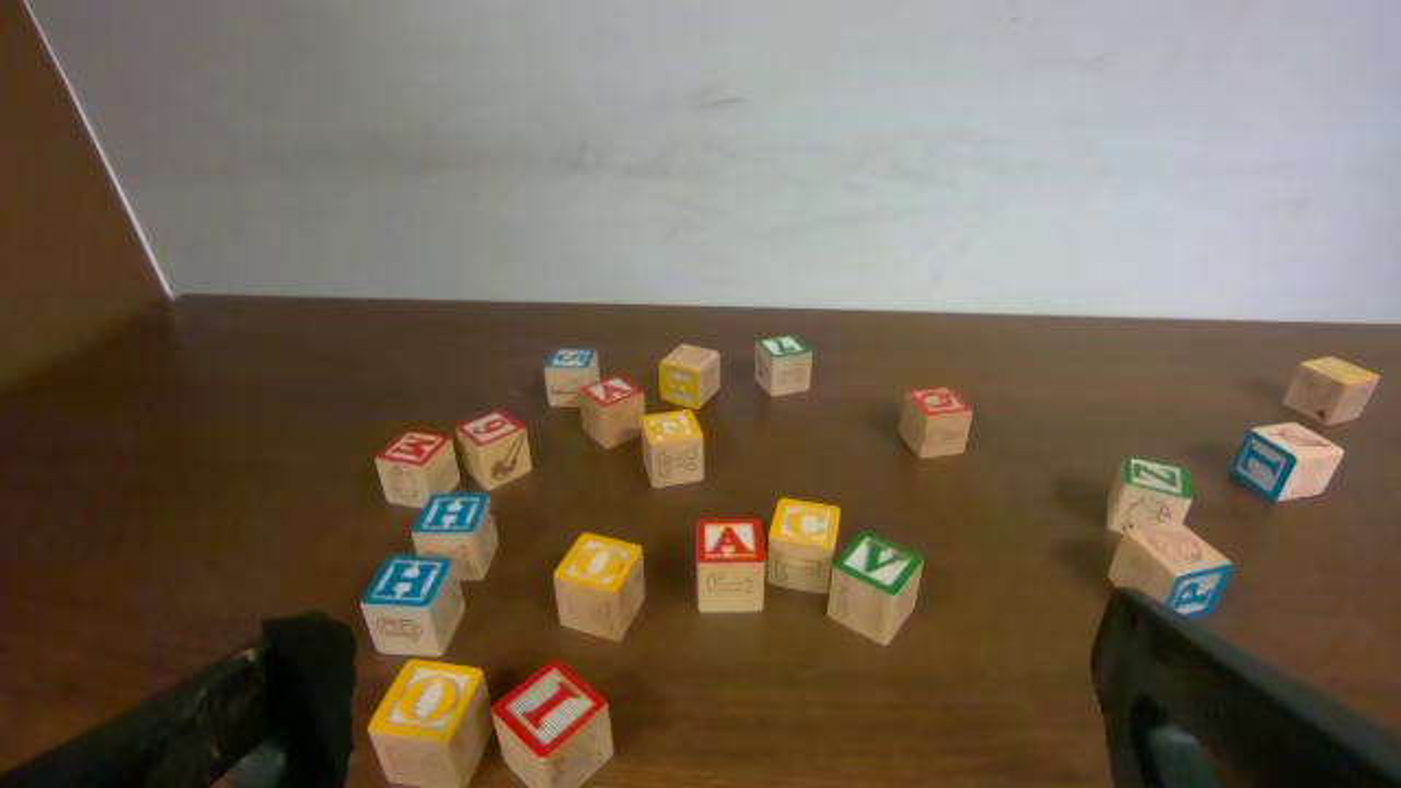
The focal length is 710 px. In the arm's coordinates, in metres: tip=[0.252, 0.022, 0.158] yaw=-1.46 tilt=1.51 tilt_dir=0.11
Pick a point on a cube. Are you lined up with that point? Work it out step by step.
Cube: pixel (1286, 460)
Going straight down, the gripper lands: below the picture
Error right in the picture ≈ 0.313 m
Error up in the picture ≈ 0.245 m
Picture right, in the arm's axes = (cos(yaw), sin(yaw)) = (cos(-1.46), sin(-1.46)) = (0.111, -0.994)
Picture up, in the arm's axes = (-sin(yaw), cos(yaw)) = (0.994, 0.111)
Move = error right × picture right + error up × picture up = 0.313 × (0.111, -0.994) + 0.245 × (0.994, 0.111) = (0.278, -0.284) m
Goal = tip + move = (0.252, 0.022) + (0.278, -0.284) = (0.530, -0.262) m
Length of the move = √(0.278² + (-0.284)²) = 0.397 m
Lined up (within 0.02 m)? 0.397 ≥ 0.02, so no
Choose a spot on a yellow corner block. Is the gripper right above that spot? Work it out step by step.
Yellow corner block: pixel (425, 701)
Going straight down, the gripper lands: below the picture
Error right in the picture ≈ -0.098 m
Error up in the picture ≈ 0.098 m
Picture right, in the arm's axes = (cos(yaw), sin(yaw)) = (cos(-1.46), sin(-1.46)) = (0.111, -0.994)
Picture up, in the arm's axes = (-sin(yaw), cos(yaw)) = (0.994, 0.111)
Move = error right × picture right + error up × picture up = -0.098 × (0.111, -0.994) + 0.098 × (0.994, 0.111) = (0.087, 0.108) m
Goal = tip + move = (0.252, 0.022) + (0.087, 0.108) = (0.339, 0.130) m
Length of the move = √(0.087² + 0.108²) = 0.139 m
Lined up (within 0.02 m)? 0.139 ≥ 0.02, so no
